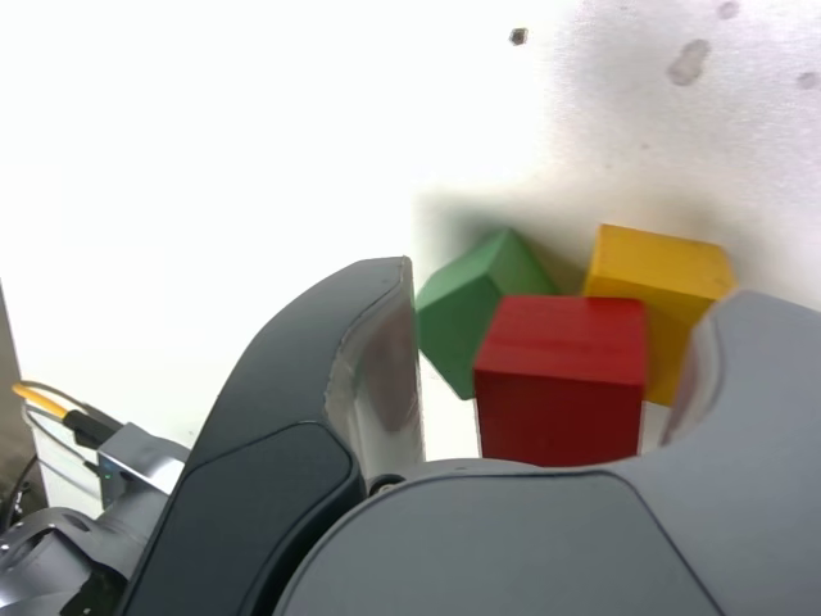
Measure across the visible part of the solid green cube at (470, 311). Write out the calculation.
Physical size: about 5.5 cm
Edges: (431, 361), (525, 244)
Size in the image = sqrt((525 - 431)^2 + (361 - 244)^2) = 150 px
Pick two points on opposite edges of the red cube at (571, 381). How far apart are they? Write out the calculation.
Physical size: about 4.0 cm
Edges: (475, 381), (645, 381)
Size in the image = 645 - 475 = 170 px
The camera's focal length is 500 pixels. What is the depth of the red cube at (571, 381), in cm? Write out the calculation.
Distance from the camera = focal length * physical size / size in the image = 500 * 4.0 / 170 = 11.8 cm
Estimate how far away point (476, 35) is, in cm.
15.9
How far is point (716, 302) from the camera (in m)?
0.135
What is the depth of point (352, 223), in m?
0.212
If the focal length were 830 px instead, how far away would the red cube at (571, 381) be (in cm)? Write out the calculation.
Distance from the camera = focal length * physical size / size in the image = 830 * 4.0 / 170 = 19.5 cm
